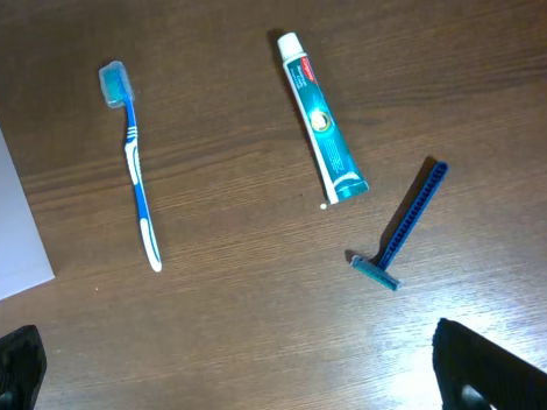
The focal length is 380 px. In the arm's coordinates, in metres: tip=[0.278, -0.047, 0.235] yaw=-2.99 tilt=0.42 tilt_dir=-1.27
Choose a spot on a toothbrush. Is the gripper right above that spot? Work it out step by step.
Toothbrush: pixel (113, 73)
Where the gripper would land: (245, 245)
Offset right in the image ≈ -0.117 m
Offset up in the image ≈ 0.151 m
Image right, in the arm's axes = (cos(yaw), sin(yaw)) = (cos(-2.99), sin(-2.99)) = (-0.989, -0.151)
Image up, in the arm's axes = (-sin(yaw), cos(yaw)) = (0.151, -0.989)
Move = offset right × image right + offset up × image up = -0.117 × (-0.989, -0.151) + 0.151 × (0.151, -0.989) = (0.139, -0.132) m
Goal = tip + move = (0.278, -0.047) + (0.139, -0.132) = (0.417, -0.179) m
Distance to move = √(0.139² + (-0.132)²) = 0.192 m
Lined up (within 0.02 m)? 0.192 ≥ 0.02, so no
